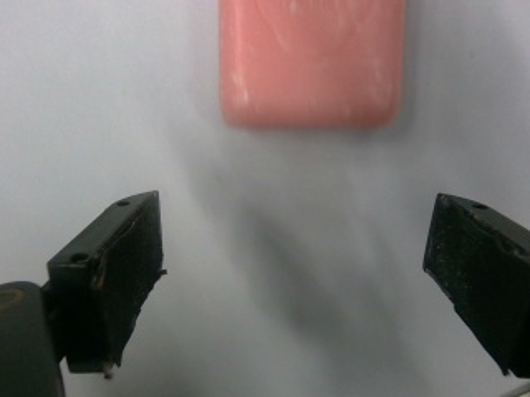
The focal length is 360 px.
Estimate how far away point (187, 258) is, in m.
0.143
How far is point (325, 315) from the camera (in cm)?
14.5
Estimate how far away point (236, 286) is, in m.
0.144
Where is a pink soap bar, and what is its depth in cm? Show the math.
Pixel: (310, 57)
Opposite edges: (221, 63), (401, 63)
Span in the image = 401 - 221 = 180 px
Real span ≈ 5.1 cm
Distance from the camera = focal length × real span / span in the image = 360 × 5.1 / 180 = 10.2 cm
